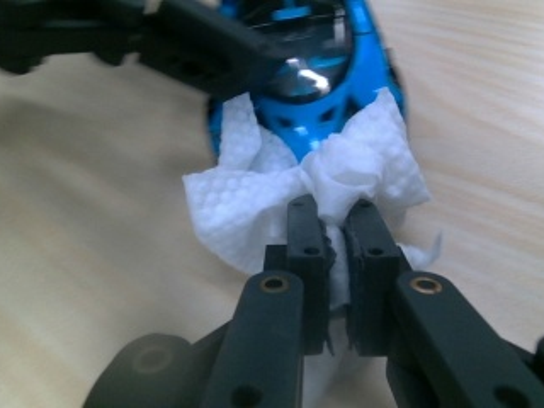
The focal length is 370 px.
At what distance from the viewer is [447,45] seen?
15.8 cm

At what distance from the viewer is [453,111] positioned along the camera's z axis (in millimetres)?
140

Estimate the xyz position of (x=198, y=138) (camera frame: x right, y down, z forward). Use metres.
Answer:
(-0.030, -0.027, 0.153)

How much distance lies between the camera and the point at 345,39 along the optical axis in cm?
13.0

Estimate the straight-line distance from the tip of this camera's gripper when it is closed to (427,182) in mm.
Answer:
43

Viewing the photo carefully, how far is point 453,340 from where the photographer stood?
50 millimetres

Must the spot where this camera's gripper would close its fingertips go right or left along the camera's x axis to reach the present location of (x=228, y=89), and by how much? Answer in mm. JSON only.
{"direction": "left", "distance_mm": 28}

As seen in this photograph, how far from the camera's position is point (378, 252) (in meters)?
0.067

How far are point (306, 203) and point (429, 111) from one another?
88 millimetres

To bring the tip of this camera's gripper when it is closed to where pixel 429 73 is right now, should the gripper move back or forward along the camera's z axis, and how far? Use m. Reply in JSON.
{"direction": "forward", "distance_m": 0.040}

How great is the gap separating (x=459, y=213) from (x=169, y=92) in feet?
0.430

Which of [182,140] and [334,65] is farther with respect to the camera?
[182,140]

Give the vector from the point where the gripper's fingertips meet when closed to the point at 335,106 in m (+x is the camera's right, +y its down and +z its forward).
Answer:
(0.003, -0.036, 0.001)

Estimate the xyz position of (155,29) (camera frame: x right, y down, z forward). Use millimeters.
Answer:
(-29, -44, 95)

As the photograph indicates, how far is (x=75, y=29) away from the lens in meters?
0.086

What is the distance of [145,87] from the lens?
174 millimetres

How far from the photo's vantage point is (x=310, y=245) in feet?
0.228

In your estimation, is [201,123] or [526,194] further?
[201,123]

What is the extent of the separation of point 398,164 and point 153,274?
0.283 ft

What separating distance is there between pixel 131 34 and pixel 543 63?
0.156m

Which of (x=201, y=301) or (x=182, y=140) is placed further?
(x=182, y=140)

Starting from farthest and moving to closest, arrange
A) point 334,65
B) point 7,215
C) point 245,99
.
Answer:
point 7,215 → point 334,65 → point 245,99

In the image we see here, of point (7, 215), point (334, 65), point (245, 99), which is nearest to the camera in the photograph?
point (245, 99)

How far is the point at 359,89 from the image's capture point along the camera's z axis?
0.114m

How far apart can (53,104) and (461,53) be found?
7.31 inches

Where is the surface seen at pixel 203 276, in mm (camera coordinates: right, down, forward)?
(-22, 24, 122)

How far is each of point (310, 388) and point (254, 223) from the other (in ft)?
0.140
